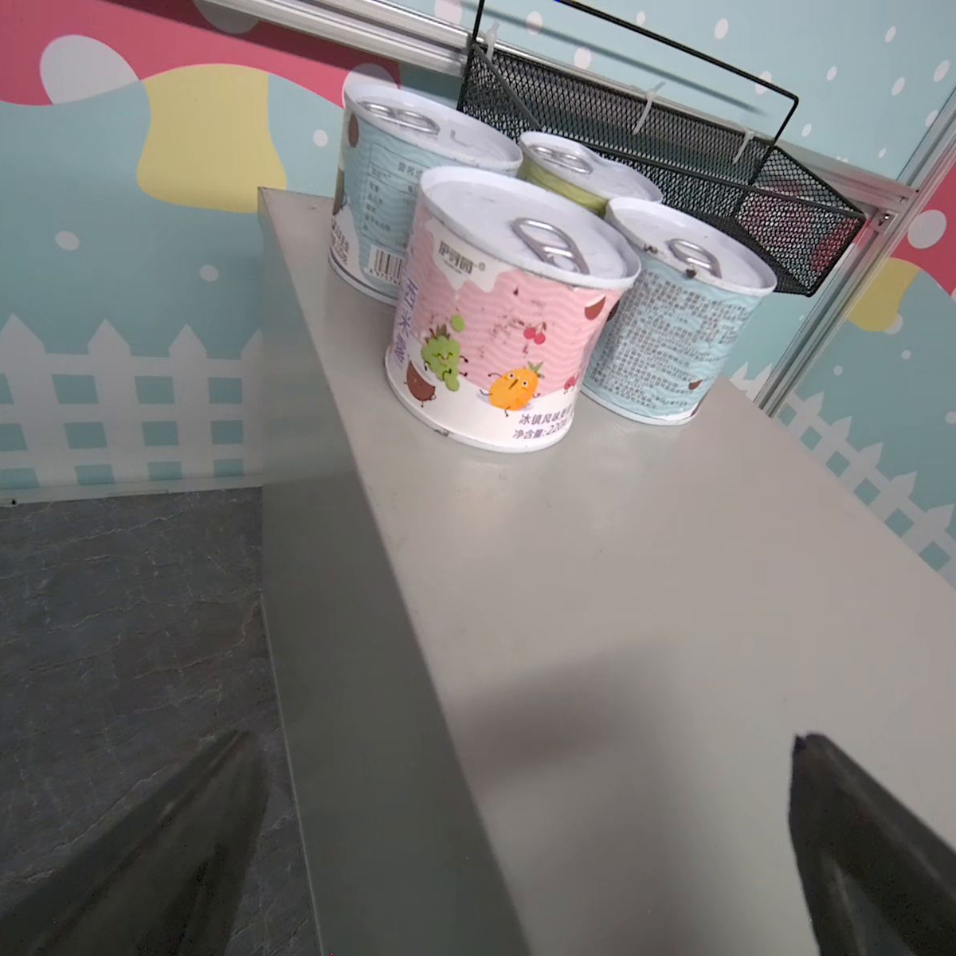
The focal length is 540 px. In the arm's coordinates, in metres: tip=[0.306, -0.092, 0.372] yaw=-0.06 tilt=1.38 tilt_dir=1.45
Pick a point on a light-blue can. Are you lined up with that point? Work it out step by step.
Light-blue can: pixel (679, 316)
Spot straight below the gripper: (495, 808)
Gap right in the image ≈ 0.055 m
Gap up in the image ≈ 0.147 m
Image right, in the arm's axes = (cos(yaw), sin(yaw)) = (cos(-0.06), sin(-0.06)) = (0.998, -0.060)
Image up, in the arm's axes = (-sin(yaw), cos(yaw)) = (0.060, 0.998)
Move = gap right × image right + gap up × image up = 0.055 × (0.998, -0.060) + 0.147 × (0.060, 0.998) = (0.064, 0.143) m
New position = tip + move = (0.306, -0.092) + (0.064, 0.143) = (0.370, 0.051) m
Length of the move = √(0.064² + 0.143²) = 0.157 m
Lined up (within 0.02 m)? 0.157 ≥ 0.02, so no
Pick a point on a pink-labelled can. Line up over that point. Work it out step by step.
Pink-labelled can: pixel (520, 270)
Spot straight below the gripper: (495, 808)
Gap right in the image ≈ -0.012 m (measured parallel to the ground, though from here the point appears right of the landing spot)
Gap up in the image ≈ 0.101 m
Image right, in the arm's axes = (cos(yaw), sin(yaw)) = (cos(-0.06), sin(-0.06)) = (0.998, -0.060)
Image up, in the arm's axes = (-sin(yaw), cos(yaw)) = (0.060, 0.998)
Move = gap right × image right + gap up × image up = -0.012 × (0.998, -0.060) + 0.101 × (0.060, 0.998) = (-0.006, 0.102) m
New position = tip + move = (0.306, -0.092) + (-0.006, 0.102) = (0.300, 0.010) m
Length of the move = √((-0.006)² + 0.102²) = 0.102 m
Lined up to begin with (within 0.02 m)? 0.102 ≥ 0.02, so no
